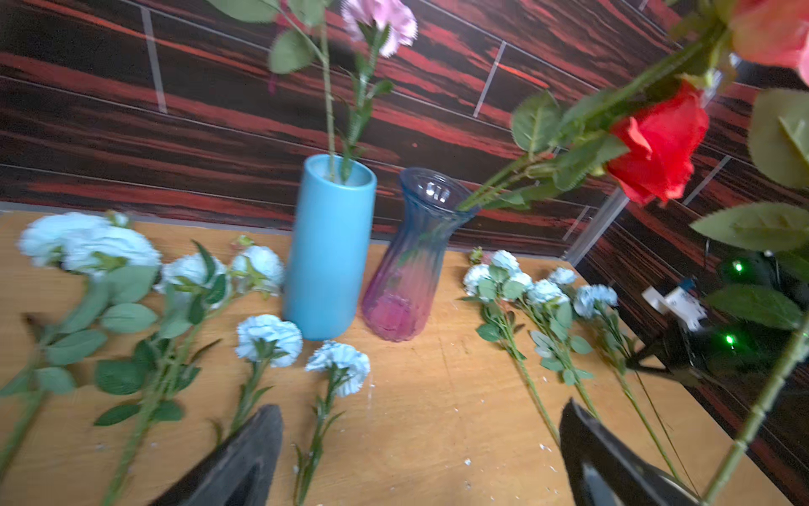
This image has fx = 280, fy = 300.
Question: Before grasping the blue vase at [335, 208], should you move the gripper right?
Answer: No.

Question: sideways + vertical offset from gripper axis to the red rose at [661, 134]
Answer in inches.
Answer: 6.0 inches right; 2.8 inches up.

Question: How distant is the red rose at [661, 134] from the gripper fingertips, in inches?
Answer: 8.3 inches.

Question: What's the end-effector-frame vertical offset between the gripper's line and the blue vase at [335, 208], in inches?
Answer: 0.1 inches up.

